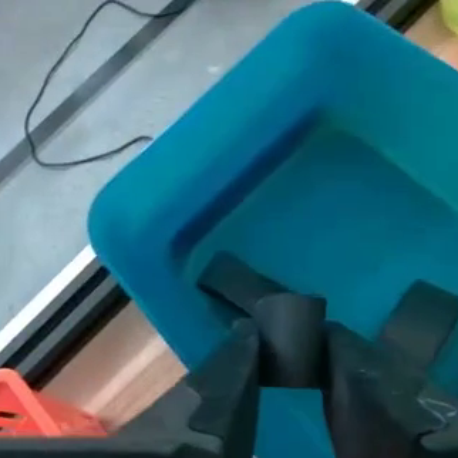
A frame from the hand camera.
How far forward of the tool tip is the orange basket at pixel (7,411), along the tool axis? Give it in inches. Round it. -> Close to 2 inches.
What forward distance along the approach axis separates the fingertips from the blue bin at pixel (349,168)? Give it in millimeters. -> About 114 millimeters, forward only.
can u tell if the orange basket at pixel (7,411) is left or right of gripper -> From what I can see, left.
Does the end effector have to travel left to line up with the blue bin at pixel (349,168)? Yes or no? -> No
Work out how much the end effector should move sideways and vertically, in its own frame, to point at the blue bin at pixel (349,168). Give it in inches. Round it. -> Go 1 inch to the right and 1 inch up.
